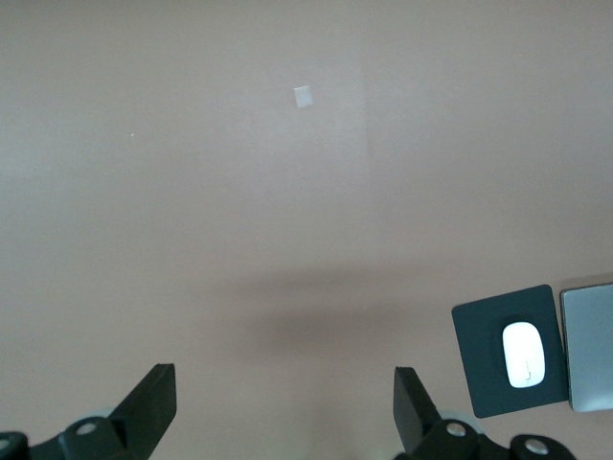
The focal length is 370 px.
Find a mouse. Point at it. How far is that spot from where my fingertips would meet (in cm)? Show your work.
Where the fingertips would meet: at (286, 374), depth ≈ 16.4 cm
Mouse: at (524, 356), depth ≈ 59.2 cm
Ahead = object depth - fingertip depth = 59.2 - 16.4 = 42.8 cm
Right of the fingertips ≈ 35.6 cm
Down from the fingertips ≈ 13.4 cm
Straight-line distance = √(ahead² + right² + down²) = √(42.8² + 35.6² + 13.4²) = 57.3 cm
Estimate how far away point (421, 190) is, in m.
0.577
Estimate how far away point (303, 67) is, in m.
0.560
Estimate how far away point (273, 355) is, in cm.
62.6
